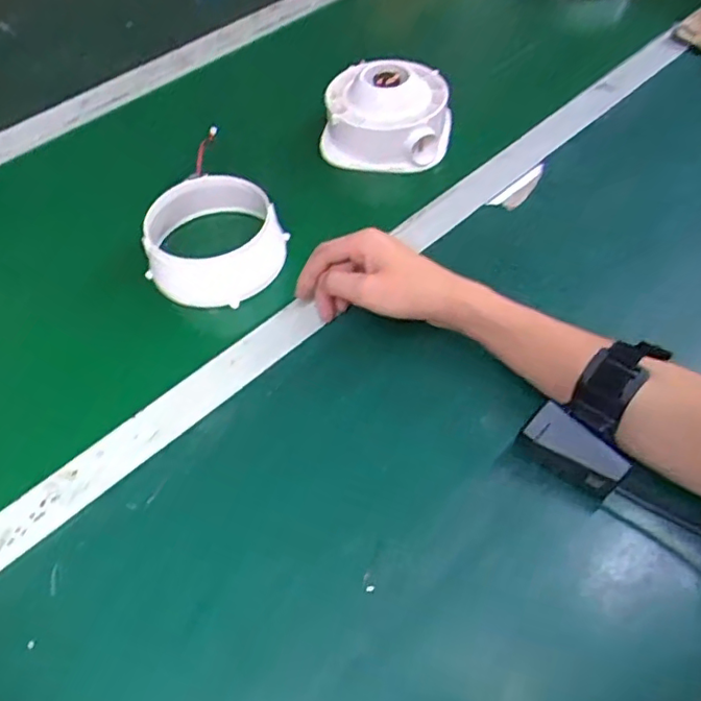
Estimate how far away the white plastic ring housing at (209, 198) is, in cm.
57.5
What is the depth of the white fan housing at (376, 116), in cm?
67.4
